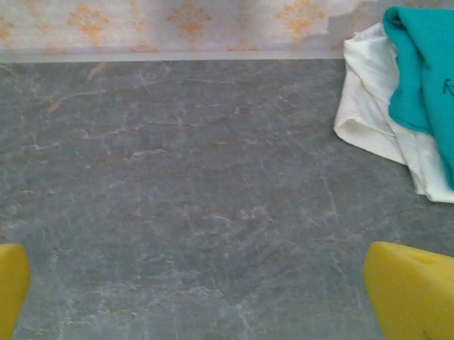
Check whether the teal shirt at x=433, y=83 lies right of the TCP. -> yes
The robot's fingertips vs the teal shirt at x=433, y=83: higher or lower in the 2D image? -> lower
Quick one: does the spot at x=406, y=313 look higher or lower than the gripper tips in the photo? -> lower
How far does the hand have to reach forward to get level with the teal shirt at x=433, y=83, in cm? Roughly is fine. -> about 24 centimetres
